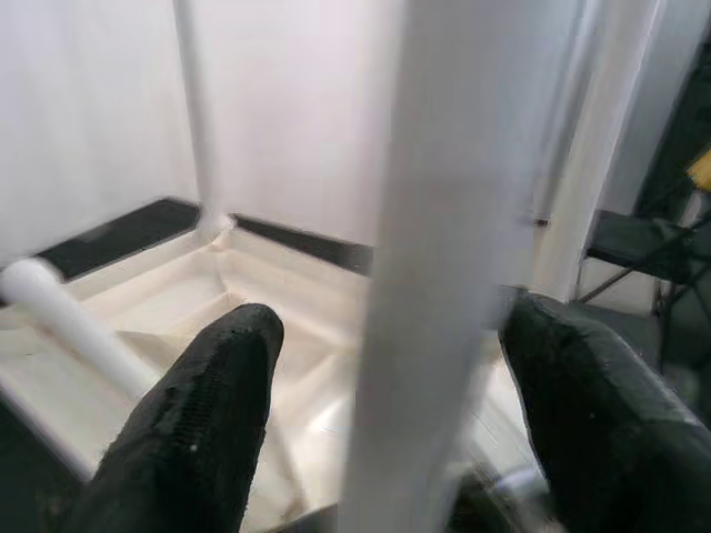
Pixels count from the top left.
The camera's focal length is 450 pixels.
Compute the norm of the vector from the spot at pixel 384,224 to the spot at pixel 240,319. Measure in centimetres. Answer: 3.5 centimetres
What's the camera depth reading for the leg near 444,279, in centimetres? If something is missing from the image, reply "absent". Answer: 8.4 centimetres
